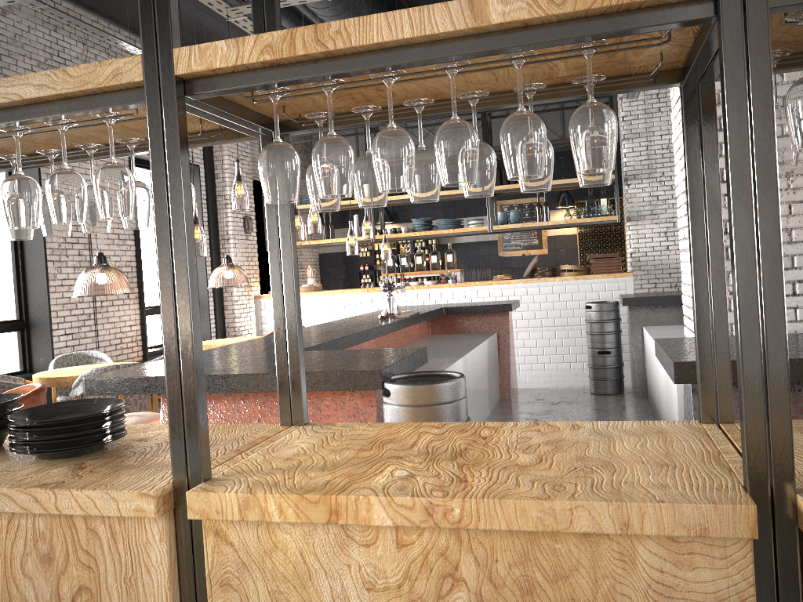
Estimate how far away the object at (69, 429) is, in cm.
200.5
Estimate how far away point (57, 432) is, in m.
1.983
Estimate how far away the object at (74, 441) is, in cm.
200.5
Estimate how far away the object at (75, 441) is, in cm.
200.5
